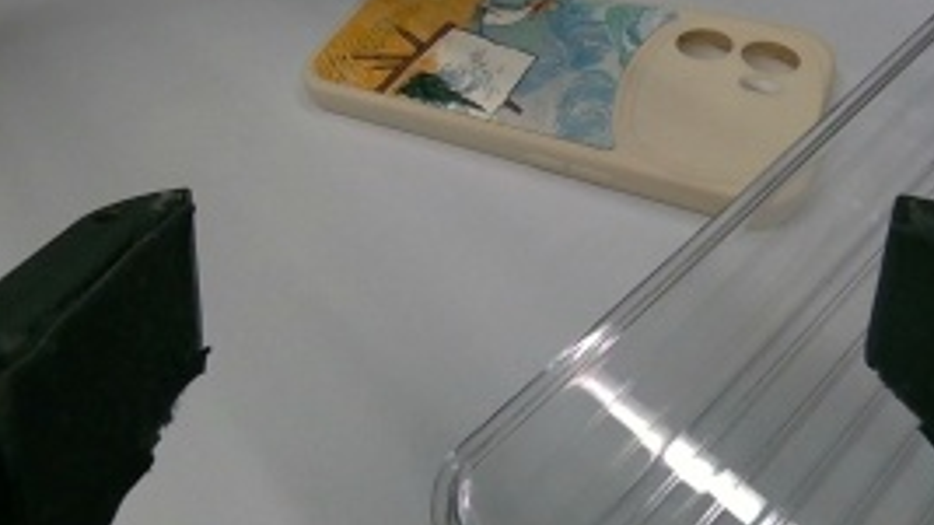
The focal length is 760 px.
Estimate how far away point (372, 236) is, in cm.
22.6
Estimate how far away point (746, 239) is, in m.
0.209
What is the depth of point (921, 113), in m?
0.233
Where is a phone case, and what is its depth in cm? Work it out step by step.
Position in the image: (652, 99)
Edges: (323, 45), (802, 129)
Size in pixels = sqrt((802 - 323)^2 + (129 - 45)^2) = 486 px
Physical size ≈ 16.0 cm
Depth = focal length * physical size / size in pixels = 760 * 16.0 / 486 = 25.0 cm
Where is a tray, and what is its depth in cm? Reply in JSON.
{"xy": [708, 453], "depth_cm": 17.0}
